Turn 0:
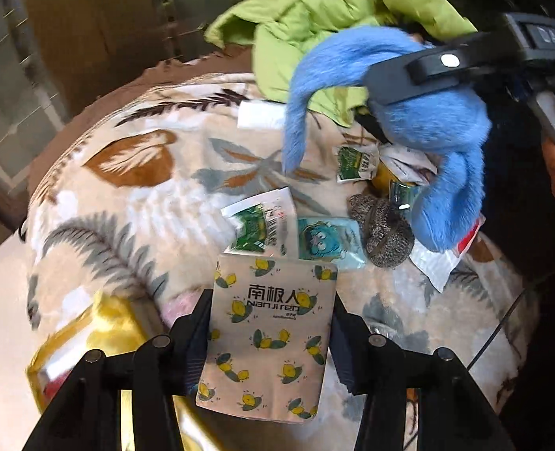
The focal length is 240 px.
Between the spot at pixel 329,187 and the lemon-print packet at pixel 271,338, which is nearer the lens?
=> the lemon-print packet at pixel 271,338
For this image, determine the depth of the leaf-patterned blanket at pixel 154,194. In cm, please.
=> approx. 25 centimetres
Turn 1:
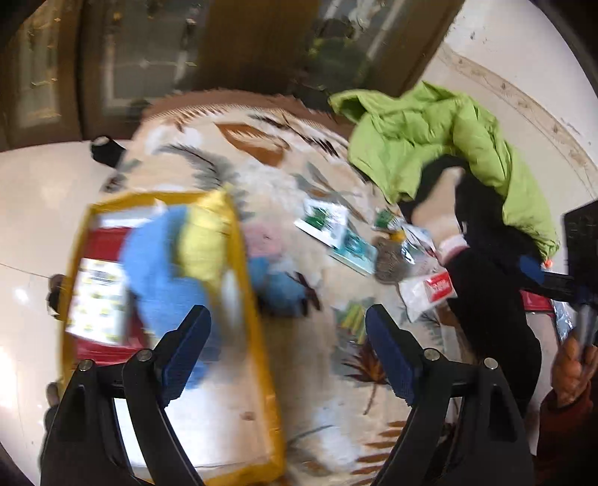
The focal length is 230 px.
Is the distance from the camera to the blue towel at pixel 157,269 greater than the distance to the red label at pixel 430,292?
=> nope
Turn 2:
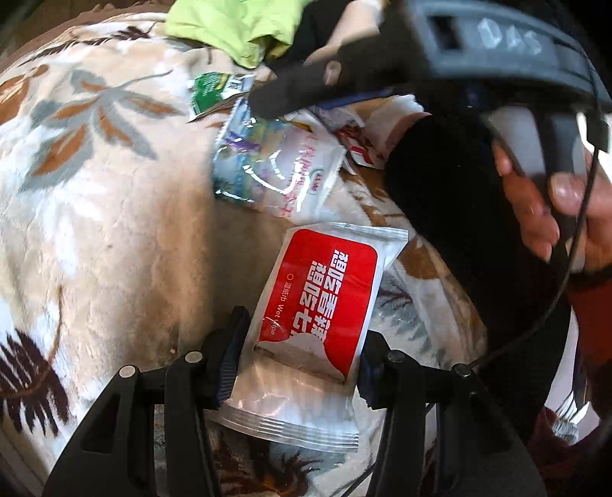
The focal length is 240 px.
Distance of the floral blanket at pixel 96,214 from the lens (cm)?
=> approx. 10 centimetres
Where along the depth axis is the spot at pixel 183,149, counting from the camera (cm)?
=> approx. 14 centimetres
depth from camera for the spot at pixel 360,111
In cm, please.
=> approx. 21 centimetres
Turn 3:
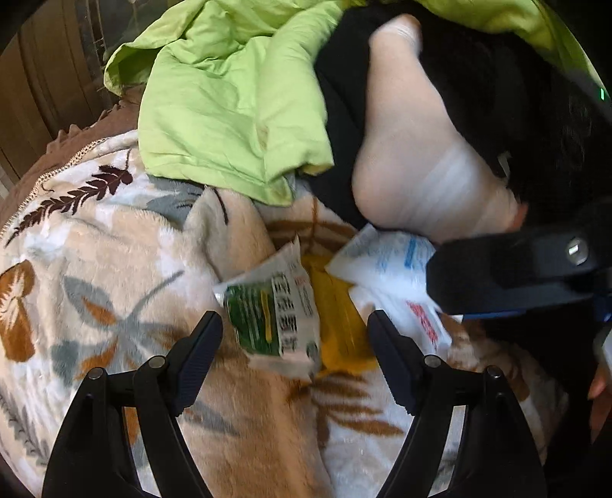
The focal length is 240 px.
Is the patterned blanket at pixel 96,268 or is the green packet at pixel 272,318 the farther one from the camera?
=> the patterned blanket
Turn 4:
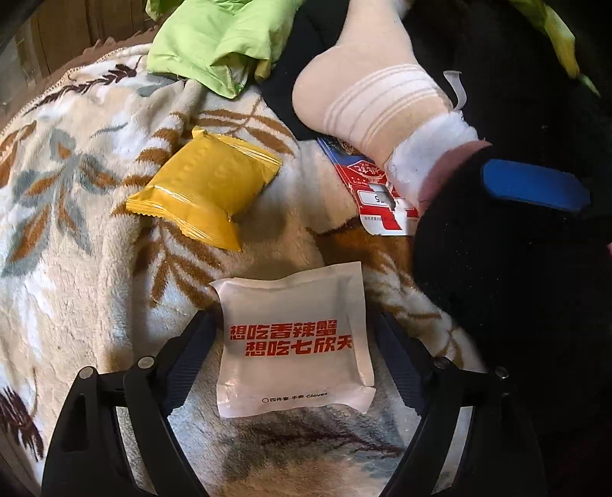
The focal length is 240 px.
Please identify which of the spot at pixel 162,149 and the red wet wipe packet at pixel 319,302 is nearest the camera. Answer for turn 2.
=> the red wet wipe packet at pixel 319,302
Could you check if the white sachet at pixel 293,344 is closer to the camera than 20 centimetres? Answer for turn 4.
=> yep
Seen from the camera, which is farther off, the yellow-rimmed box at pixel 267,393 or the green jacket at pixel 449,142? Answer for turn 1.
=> the green jacket
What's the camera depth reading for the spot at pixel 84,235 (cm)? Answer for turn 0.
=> approx. 22 centimetres
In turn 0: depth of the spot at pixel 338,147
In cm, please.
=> approx. 29 centimetres
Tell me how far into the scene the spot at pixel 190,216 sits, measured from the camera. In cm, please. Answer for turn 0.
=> approx. 23 centimetres
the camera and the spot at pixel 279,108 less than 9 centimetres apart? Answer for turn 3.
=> nope
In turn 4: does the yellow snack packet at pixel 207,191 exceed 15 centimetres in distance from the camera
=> nope
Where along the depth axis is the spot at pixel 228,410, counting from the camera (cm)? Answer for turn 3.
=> approx. 11 centimetres
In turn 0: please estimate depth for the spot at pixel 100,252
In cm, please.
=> approx. 21 centimetres
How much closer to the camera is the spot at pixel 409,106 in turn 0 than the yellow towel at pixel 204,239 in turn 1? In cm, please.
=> 13 centimetres
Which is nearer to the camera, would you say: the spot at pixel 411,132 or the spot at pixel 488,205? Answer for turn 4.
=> the spot at pixel 488,205
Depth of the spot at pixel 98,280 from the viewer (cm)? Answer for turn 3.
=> approx. 13 centimetres
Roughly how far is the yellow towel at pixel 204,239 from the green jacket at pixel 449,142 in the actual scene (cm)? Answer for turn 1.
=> approx. 60 centimetres
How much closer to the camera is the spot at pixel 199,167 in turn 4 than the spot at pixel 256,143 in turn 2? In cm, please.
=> 3 centimetres
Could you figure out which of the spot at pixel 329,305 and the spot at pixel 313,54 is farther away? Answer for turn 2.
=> the spot at pixel 313,54
